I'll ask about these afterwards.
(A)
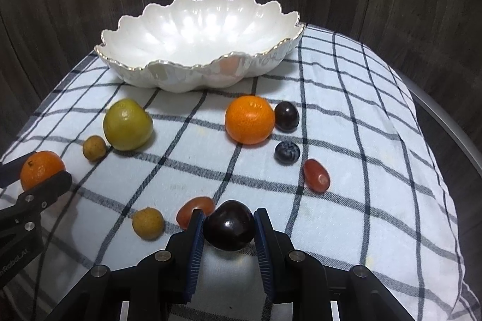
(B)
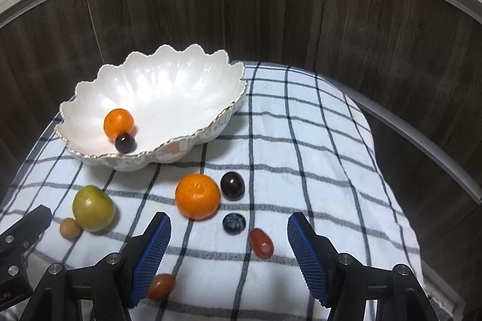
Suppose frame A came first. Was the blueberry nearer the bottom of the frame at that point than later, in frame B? No.
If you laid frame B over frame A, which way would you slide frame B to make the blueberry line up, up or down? Up.
